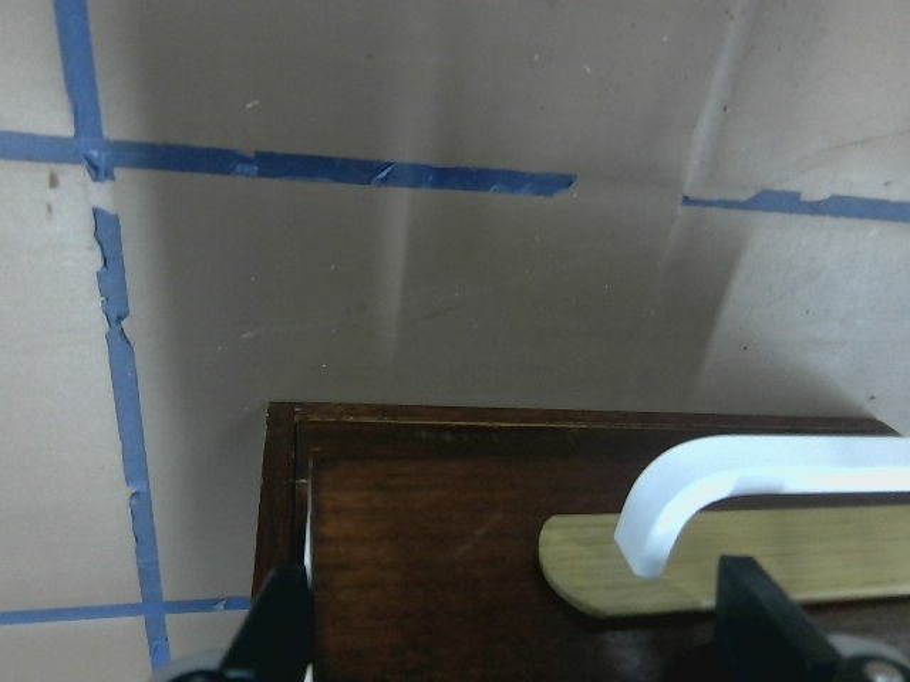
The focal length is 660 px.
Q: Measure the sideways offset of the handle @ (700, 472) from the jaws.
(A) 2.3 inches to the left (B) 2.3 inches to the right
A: B
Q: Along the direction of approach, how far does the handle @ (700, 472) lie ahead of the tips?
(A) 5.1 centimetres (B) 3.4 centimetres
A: B
